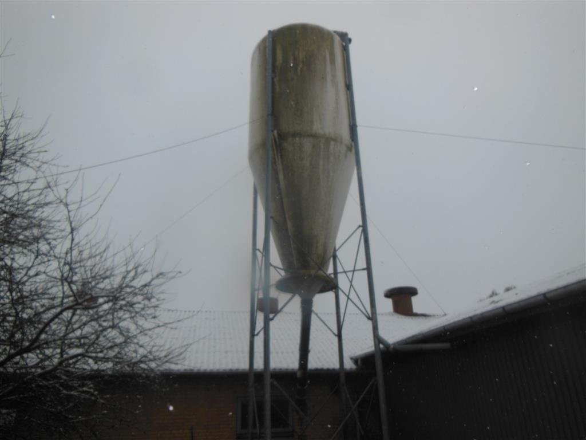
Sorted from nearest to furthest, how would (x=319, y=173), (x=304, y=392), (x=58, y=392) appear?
(x=58, y=392)
(x=319, y=173)
(x=304, y=392)

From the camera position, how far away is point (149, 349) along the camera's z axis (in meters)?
9.06

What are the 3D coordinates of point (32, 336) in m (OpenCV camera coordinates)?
(-3.07, 1.37, 5.59)

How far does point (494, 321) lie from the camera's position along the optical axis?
6426 mm

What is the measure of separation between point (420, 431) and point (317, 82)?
634 cm

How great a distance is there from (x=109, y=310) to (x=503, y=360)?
5286 millimetres

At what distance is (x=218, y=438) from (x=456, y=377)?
16.1 feet

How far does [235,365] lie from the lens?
32.3 feet

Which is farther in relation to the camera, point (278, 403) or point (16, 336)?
point (278, 403)

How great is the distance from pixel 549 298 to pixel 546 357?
939 millimetres

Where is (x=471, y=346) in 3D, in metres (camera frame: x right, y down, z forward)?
(2.70, 1.92, 7.17)

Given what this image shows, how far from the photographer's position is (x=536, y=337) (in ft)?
19.8

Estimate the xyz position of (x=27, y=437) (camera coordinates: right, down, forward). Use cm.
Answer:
(-382, 312, 681)

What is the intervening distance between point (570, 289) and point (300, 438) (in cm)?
599

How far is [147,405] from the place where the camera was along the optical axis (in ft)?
31.1

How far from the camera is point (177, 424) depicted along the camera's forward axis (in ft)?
31.0

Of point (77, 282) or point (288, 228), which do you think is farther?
point (288, 228)

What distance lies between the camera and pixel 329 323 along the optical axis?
14.2 meters

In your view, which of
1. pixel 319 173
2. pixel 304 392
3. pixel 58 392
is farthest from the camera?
pixel 304 392

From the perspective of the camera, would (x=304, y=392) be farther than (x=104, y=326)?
Yes

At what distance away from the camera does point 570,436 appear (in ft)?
18.0

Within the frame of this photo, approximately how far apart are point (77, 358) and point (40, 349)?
18.4 inches

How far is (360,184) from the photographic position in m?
7.70
